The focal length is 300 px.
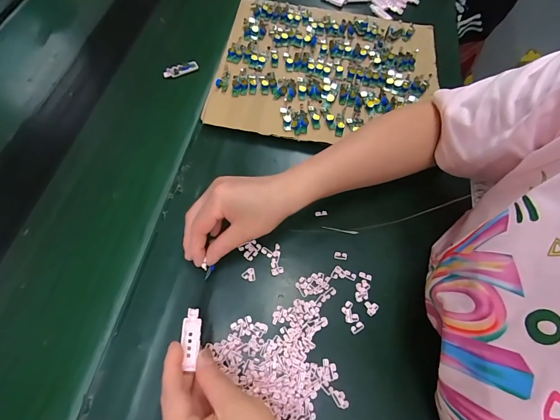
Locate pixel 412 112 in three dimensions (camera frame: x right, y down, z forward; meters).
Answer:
(0.153, -0.112, 0.345)

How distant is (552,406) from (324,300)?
208 millimetres

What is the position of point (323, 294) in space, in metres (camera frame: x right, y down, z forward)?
(0.050, 0.098, 0.350)

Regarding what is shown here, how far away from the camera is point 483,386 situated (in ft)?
0.651

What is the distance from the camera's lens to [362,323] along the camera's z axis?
34.0cm

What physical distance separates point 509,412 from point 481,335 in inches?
1.74

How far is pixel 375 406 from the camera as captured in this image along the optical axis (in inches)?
12.35

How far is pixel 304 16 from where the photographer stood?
1.749ft

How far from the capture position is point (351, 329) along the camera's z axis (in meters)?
0.338

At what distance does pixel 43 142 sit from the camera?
0.990 metres

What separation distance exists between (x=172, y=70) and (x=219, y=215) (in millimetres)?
326

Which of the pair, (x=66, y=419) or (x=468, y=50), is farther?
(x=468, y=50)

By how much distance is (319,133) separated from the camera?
16.91 inches

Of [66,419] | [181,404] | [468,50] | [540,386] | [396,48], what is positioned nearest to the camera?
[540,386]

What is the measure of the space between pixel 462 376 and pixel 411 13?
67.3 cm

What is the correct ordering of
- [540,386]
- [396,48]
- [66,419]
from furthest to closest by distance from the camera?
1. [396,48]
2. [66,419]
3. [540,386]

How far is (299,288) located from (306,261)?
1.37 inches

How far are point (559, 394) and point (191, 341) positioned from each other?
257 mm

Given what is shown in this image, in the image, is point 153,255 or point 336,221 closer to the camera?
point 153,255

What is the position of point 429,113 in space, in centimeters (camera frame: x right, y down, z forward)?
(16.9, -10.9, 33.9)

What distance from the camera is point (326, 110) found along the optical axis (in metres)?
0.444

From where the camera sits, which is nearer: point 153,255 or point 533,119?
point 533,119

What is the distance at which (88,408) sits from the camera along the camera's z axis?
0.292 m
